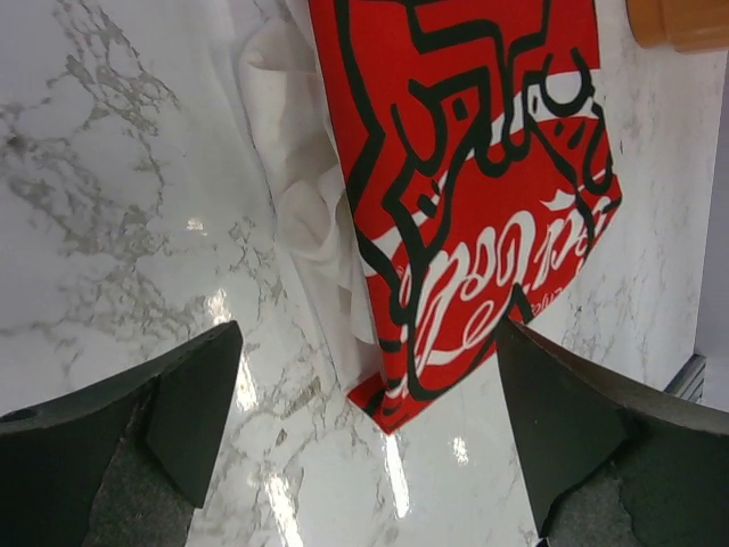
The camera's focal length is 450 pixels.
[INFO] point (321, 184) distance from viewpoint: 19.4 cm.
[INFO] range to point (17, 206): 13.9 cm.
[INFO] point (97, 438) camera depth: 7.2 cm.
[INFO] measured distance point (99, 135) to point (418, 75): 12.1 cm.
